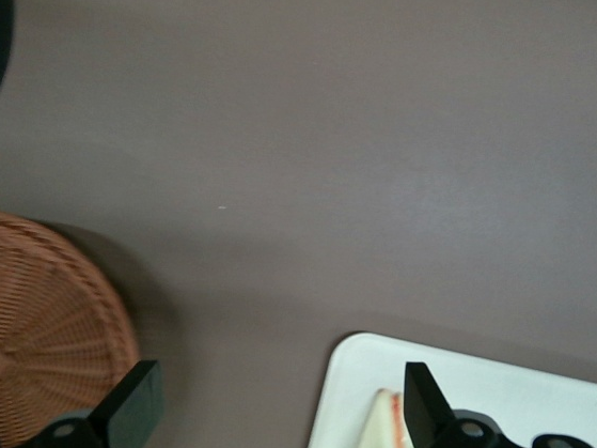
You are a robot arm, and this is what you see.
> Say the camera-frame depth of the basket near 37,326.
It's roughly 0.397 meters from the lens.
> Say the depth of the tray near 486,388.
It's roughly 0.409 meters from the lens.
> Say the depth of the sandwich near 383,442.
It's roughly 0.410 meters from the lens.
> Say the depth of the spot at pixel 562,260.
It's roughly 0.405 meters from the lens.
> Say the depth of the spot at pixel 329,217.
It's roughly 0.406 meters from the lens.
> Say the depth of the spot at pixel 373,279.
It's roughly 0.408 meters from the lens.
